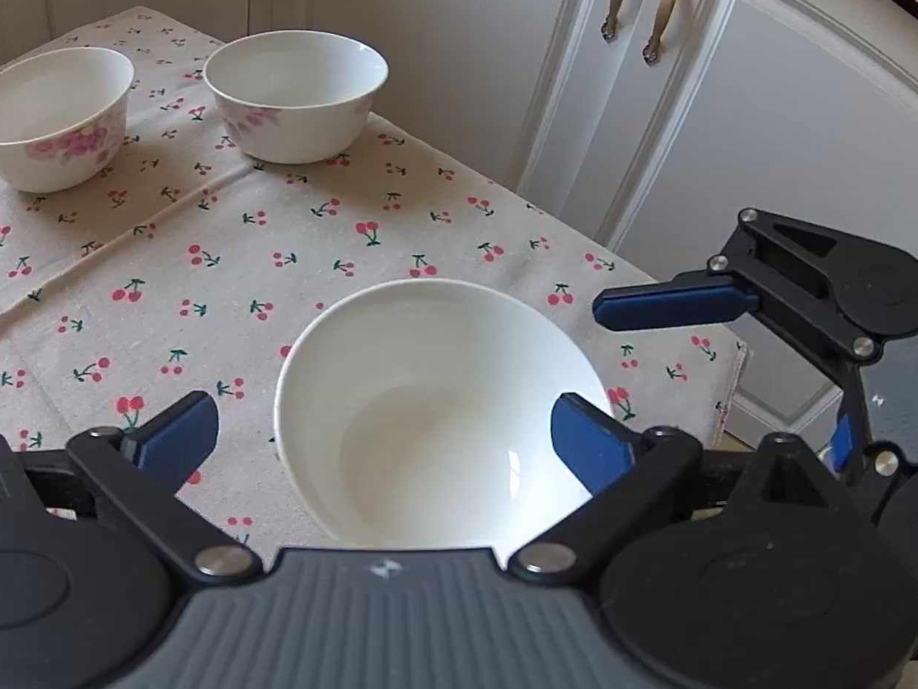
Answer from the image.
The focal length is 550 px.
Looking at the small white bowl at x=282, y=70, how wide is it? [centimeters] 8.5 cm
